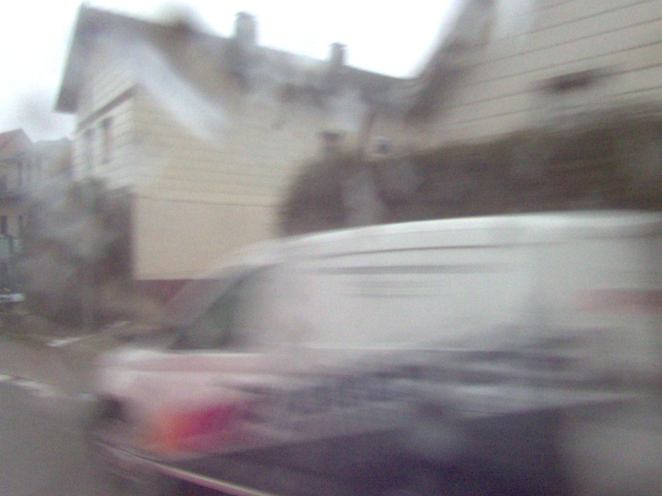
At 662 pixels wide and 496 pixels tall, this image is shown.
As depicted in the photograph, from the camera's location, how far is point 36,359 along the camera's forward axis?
12.5 m

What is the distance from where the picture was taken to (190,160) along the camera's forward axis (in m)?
16.1

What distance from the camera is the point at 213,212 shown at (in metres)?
16.2

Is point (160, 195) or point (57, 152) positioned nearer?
point (160, 195)

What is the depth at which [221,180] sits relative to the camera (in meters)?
16.5

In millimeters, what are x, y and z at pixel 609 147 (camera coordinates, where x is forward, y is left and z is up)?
(5591, -2557, 891)

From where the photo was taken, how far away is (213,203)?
16.4 metres

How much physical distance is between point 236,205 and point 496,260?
1455cm

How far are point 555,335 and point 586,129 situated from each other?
408cm

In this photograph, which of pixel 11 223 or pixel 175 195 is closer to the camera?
pixel 175 195

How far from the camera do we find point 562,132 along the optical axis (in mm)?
5902

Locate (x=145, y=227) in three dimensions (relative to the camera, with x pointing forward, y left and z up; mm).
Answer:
(15182, 4641, 494)

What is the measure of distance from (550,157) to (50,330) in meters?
13.7

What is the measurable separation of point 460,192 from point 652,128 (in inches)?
80.1

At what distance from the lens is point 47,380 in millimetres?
10004

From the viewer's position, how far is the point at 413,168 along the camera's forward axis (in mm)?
7299

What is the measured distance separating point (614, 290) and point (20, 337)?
17.6 m

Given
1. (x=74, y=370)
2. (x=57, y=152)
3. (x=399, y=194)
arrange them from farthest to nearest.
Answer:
(x=57, y=152) → (x=74, y=370) → (x=399, y=194)

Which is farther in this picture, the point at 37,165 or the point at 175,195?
the point at 37,165

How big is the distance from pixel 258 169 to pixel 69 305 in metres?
6.21

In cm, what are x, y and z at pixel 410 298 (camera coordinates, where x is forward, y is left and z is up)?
(286, -38, -23)

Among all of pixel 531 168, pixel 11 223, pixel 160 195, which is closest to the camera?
pixel 531 168

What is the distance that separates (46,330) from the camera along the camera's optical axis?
15.6 metres
